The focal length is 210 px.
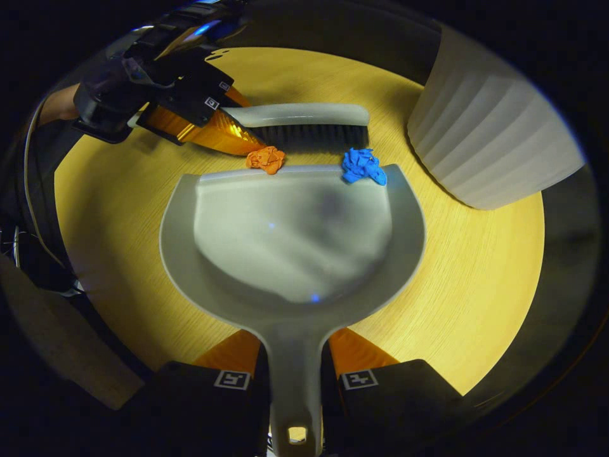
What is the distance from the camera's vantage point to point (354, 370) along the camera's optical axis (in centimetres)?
7.4

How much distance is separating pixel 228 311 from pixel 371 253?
0.130 meters

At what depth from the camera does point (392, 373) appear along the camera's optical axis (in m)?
0.061

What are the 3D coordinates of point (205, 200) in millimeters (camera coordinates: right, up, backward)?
(-101, 33, -189)

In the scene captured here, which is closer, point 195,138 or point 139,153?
point 195,138

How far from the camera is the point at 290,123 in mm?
177

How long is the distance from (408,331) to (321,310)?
4.53 inches

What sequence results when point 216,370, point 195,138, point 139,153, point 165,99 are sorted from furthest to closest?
point 139,153, point 195,138, point 165,99, point 216,370

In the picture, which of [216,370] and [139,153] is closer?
[216,370]

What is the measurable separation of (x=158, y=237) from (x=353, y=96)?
0.370m

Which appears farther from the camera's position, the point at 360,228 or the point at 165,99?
the point at 360,228

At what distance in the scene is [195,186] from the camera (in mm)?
187

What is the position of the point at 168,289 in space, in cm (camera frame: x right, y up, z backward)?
(-15.3, -7.8, -18.2)

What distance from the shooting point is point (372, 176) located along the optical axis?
18.6 centimetres

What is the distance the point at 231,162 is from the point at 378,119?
21.7cm

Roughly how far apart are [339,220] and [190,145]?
236 millimetres

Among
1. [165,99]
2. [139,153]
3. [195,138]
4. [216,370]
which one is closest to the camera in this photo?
[216,370]

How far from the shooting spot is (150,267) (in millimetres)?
188

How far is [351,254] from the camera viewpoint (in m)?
0.174

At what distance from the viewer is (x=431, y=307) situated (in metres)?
0.176

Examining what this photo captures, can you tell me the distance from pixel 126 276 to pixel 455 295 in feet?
1.359

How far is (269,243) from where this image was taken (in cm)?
17.9

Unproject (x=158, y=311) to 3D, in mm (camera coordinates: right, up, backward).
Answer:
(-170, -110, -174)
